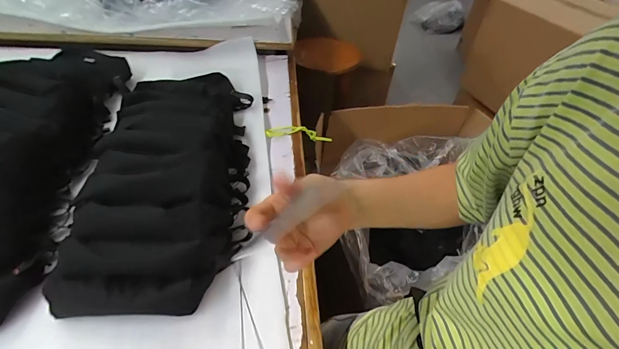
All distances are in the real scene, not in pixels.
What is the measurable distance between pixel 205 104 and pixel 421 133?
75.9 centimetres

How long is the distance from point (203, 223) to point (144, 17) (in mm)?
613

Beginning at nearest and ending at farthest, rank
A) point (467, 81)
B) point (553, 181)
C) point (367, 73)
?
point (553, 181) → point (367, 73) → point (467, 81)

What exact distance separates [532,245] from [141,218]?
1.291 ft

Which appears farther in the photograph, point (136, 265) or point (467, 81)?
point (467, 81)

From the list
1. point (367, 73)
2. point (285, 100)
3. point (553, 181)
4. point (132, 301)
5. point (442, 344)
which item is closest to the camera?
point (553, 181)

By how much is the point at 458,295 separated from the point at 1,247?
51.0 centimetres

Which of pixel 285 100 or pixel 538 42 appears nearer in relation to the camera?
pixel 285 100

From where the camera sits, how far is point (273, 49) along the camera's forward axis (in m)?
0.830

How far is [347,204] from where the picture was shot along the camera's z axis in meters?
0.334

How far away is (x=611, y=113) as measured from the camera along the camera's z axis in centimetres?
20.1

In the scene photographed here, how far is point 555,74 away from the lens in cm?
24.4

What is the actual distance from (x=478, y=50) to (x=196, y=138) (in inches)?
64.29

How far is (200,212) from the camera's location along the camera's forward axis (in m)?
0.413

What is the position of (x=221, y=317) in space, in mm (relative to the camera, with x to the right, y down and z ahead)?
(-102, 166, 379)

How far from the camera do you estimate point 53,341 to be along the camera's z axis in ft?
1.181

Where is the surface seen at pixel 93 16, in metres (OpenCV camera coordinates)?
(-0.536, -0.391, 0.810)

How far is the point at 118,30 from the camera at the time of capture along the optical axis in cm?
79.1

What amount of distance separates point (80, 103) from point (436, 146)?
958 mm

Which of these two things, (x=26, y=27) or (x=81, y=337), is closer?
(x=81, y=337)

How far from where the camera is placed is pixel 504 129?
0.290 m

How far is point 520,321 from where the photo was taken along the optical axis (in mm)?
224

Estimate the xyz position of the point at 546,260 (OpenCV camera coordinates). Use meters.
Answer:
(0.157, 0.057, 0.216)
